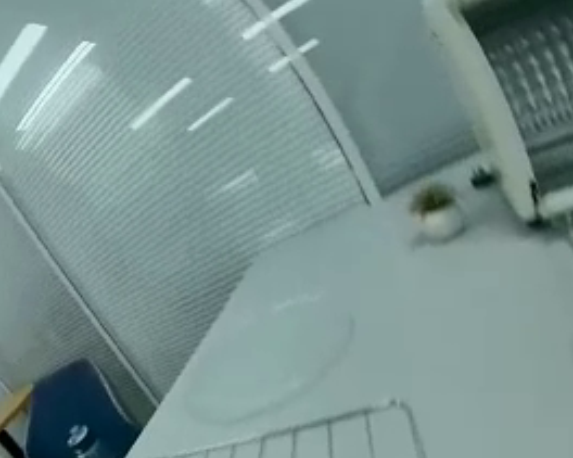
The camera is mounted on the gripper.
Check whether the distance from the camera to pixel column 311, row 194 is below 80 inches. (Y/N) Y
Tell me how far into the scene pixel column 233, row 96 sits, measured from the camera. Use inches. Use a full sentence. The picture puts pixel column 233, row 96 at a depth of 35.6 inches.
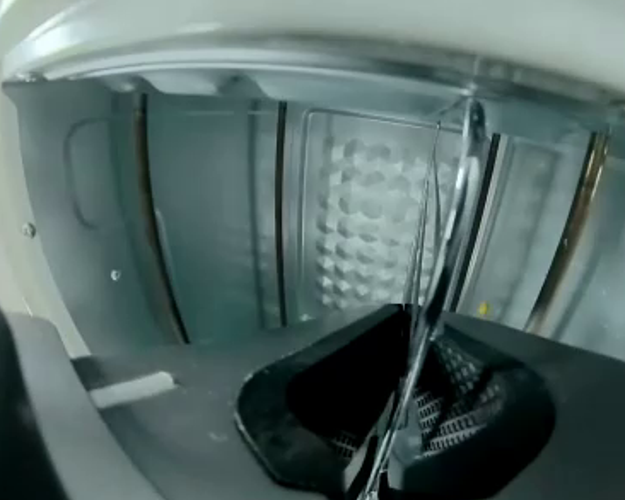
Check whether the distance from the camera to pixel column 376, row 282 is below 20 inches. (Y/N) Y
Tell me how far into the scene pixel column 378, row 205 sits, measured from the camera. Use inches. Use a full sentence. The picture puts pixel column 378, row 205 at a depth of 10.5 inches.
